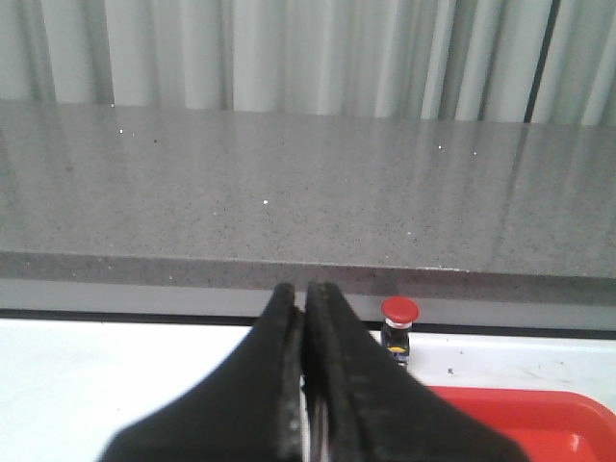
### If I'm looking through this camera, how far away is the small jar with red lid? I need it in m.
0.49

